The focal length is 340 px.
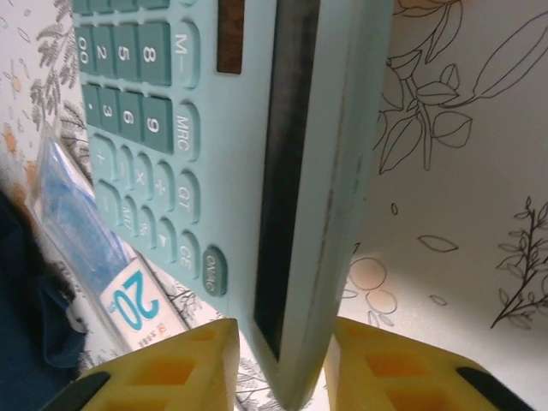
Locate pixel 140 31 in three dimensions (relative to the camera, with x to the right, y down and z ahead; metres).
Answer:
(-0.039, -0.050, 0.095)

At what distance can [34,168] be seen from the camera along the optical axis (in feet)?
0.74

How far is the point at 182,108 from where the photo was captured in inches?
3.57

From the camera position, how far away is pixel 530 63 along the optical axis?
0.07 m

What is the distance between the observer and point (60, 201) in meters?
0.21

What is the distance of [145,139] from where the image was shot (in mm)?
107

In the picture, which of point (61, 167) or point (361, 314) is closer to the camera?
point (361, 314)

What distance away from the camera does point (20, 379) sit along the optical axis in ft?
0.78

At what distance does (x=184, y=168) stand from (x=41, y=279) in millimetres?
223

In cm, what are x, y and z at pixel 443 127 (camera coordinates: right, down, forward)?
(4.2, -2.0, 8.4)

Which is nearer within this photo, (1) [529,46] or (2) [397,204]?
(1) [529,46]

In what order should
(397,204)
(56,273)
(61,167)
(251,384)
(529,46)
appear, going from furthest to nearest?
(56,273), (61,167), (251,384), (397,204), (529,46)

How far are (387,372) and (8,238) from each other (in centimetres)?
28.6

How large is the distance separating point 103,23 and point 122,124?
3.3 cm

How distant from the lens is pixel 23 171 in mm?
235

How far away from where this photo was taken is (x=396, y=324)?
0.10 meters
